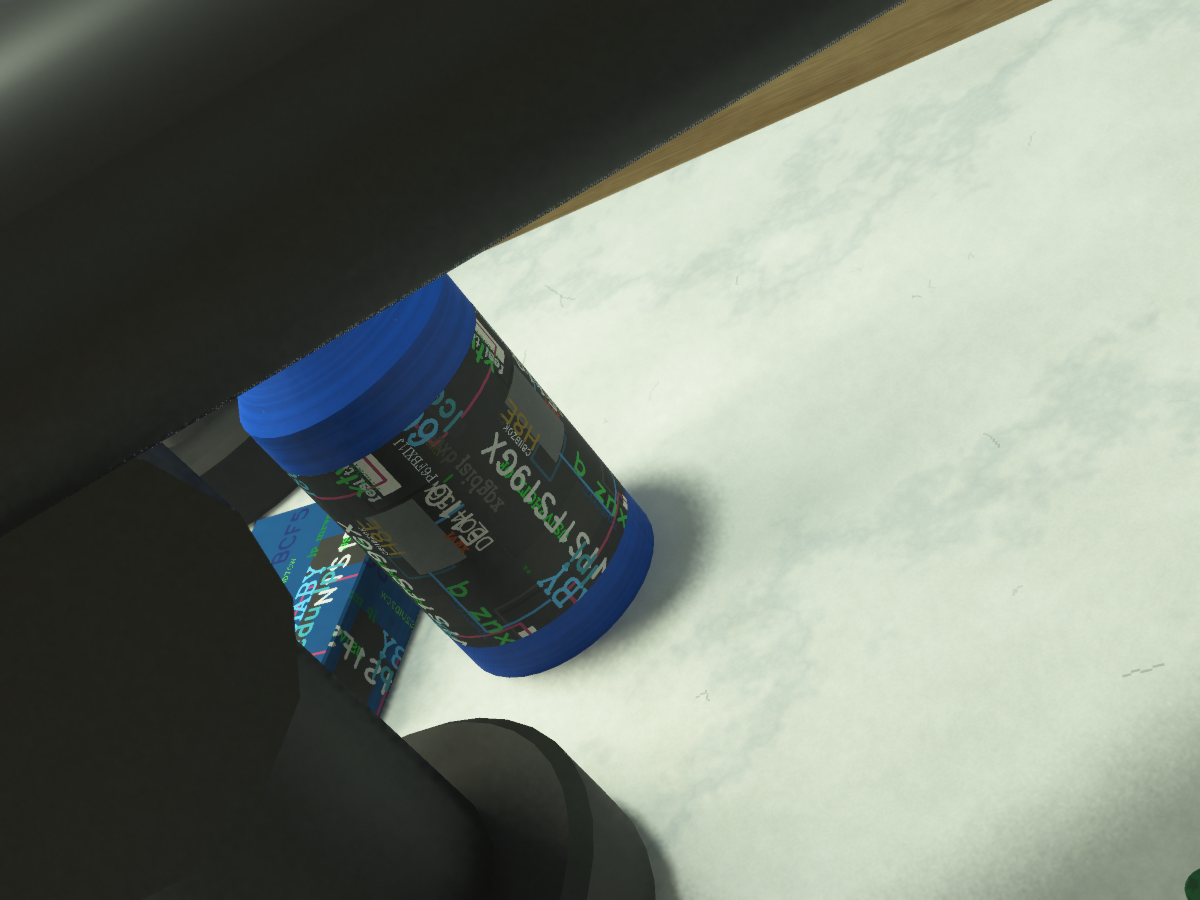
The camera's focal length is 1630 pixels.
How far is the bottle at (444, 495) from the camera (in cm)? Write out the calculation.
Physical size ≈ 6.7 cm
Endpoints: (370, 557), (555, 404)
Apparent size = √((555 − 370)² + (557 − 404)²) = 240 px
Depth = focal length × physical size ÷ apparent size = 1630 × 6.7 ÷ 240 = 45.5 cm
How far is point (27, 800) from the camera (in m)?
0.283
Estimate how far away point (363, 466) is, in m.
0.422
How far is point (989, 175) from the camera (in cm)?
51.6
